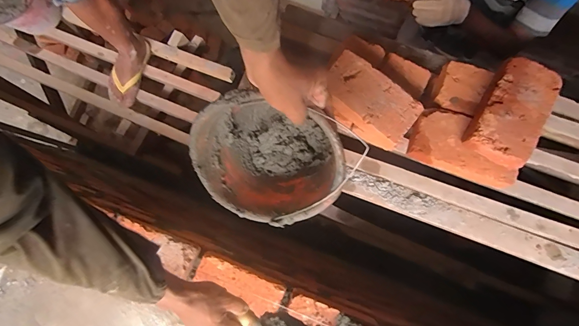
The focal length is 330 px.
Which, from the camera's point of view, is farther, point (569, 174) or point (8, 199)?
point (569, 174)

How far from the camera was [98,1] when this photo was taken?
81.9 centimetres

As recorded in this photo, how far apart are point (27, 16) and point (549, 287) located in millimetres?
2297

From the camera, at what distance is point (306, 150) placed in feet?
2.00

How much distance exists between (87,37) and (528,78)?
1.31m

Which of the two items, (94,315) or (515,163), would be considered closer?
(515,163)

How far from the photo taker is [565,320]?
5.631 ft

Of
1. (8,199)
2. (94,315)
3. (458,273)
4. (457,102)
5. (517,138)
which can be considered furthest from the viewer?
(94,315)

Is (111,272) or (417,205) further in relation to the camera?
(417,205)

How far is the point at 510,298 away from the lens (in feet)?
4.75

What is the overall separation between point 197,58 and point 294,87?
2.754 feet

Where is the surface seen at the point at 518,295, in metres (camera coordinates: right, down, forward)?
(0.987, 0.570, 1.444)

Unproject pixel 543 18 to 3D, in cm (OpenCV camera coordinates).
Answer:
(72.8, -41.5, 96.5)

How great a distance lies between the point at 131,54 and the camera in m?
1.04

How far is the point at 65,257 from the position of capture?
34.5 centimetres

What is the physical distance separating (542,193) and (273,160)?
1.906ft

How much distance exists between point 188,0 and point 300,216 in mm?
2360

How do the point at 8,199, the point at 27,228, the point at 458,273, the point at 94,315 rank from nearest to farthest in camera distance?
the point at 8,199 → the point at 27,228 → the point at 458,273 → the point at 94,315

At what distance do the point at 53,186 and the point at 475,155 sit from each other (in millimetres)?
670

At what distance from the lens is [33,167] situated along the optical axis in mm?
317

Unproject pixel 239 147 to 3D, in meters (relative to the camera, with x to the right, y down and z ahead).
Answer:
(-0.096, -0.029, 0.625)

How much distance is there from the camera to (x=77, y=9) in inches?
32.78

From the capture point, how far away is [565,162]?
2.389 feet
